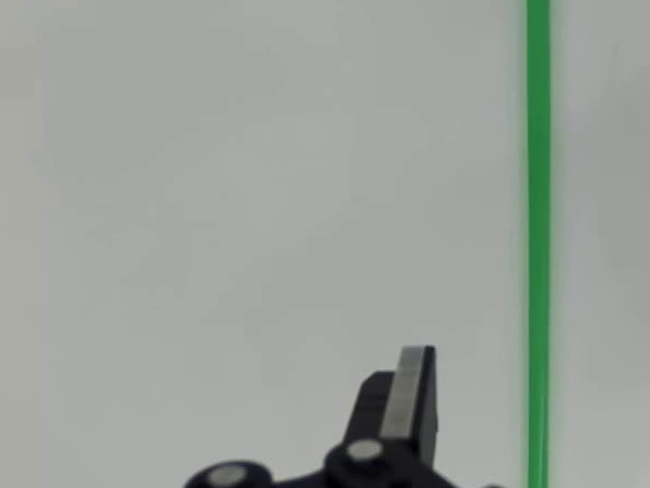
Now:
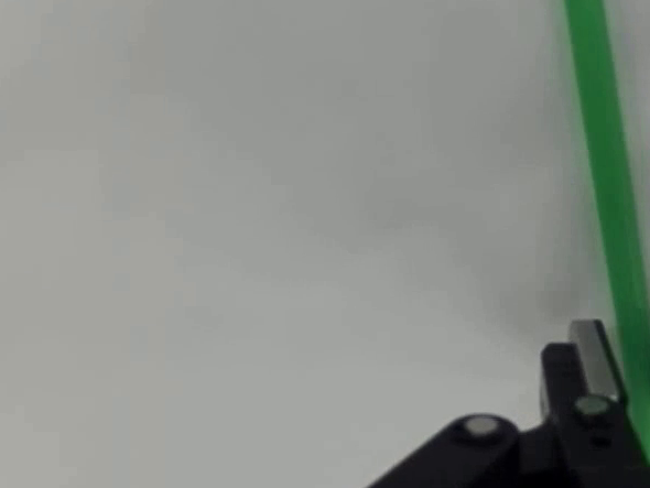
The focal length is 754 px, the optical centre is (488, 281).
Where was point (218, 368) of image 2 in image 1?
[228, 234]
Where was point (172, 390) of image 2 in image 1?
[196, 245]
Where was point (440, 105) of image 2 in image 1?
[387, 79]
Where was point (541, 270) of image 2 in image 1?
[441, 191]
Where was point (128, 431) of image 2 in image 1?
[163, 270]
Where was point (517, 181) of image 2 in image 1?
[431, 132]
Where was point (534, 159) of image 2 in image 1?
[443, 119]
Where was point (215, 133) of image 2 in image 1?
[243, 80]
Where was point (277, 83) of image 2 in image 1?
[286, 53]
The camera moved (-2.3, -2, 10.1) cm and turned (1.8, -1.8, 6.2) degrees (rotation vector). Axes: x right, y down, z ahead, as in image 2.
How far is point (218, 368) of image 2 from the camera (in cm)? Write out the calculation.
Match in image 1: (228, 234)
Lens distortion: small
Without the rotation = (228, 234) rotated by (-1.8, 1.8, -6.2) degrees = (252, 285)
Parallax in y = 285 - 368 = -83 px
Pixels from centre = 285 - 281 = 4 px
Depth = (focal length · move down - pixels from centre · move ahead) / parallax = (754 · (-2) - 4 · 10.1) / (-83) = (-1508 - 40.4) / (-83) = -1548.4 / (-83) = 18.7 cm
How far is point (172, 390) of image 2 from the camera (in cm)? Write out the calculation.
Match in image 1: (196, 245)
Lens distortion: small
Without the rotation = (196, 245) rotated by (-1.8, 1.8, -6.2) degrees = (222, 299)
Parallax in y = 299 - 390 = -91 px
Pixels from centre = 299 - 281 = 18 px
Depth = (focal length · move down - pixels from centre · move ahead) / parallax = (754 · (-2) - 18 · 10.1) / (-91) = (-1508 - 181.8) / (-91) = -1689.8 / (-91) = 18.6 cm
